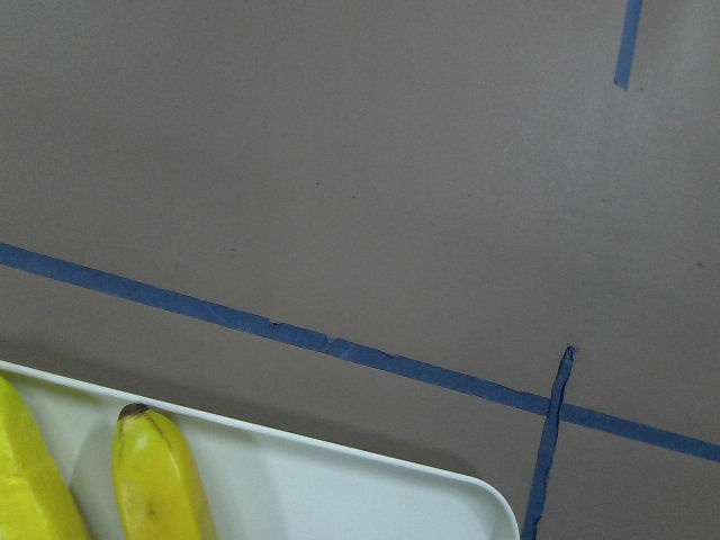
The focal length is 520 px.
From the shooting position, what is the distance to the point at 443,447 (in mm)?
279

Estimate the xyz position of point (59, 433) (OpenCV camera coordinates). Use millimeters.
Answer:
(-139, 74, 241)

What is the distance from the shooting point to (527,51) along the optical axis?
0.318m

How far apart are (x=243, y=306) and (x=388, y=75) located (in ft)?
0.501

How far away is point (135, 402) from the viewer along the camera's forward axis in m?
0.236

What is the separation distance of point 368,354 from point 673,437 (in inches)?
7.47

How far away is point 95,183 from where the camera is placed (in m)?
0.260

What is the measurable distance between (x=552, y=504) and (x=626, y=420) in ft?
0.214

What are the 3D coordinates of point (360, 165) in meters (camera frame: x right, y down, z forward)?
(0.000, -0.059, 0.288)

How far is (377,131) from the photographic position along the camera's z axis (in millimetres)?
292

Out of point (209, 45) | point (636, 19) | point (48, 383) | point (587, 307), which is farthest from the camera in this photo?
point (636, 19)

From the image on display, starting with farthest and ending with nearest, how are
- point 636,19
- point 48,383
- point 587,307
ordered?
point 636,19, point 587,307, point 48,383

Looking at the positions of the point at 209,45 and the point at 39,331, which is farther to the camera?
the point at 209,45

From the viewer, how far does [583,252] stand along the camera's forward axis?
30.9cm

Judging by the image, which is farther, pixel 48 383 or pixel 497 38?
pixel 497 38

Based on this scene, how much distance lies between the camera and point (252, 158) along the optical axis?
0.908 ft

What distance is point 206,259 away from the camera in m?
0.266

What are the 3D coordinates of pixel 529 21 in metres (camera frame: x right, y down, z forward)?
(0.103, -0.154, 0.320)

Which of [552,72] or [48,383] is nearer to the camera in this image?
[48,383]

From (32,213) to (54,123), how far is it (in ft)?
0.153

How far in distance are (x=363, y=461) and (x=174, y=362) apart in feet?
0.349

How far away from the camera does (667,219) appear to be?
12.72 inches

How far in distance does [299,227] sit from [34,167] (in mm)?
132
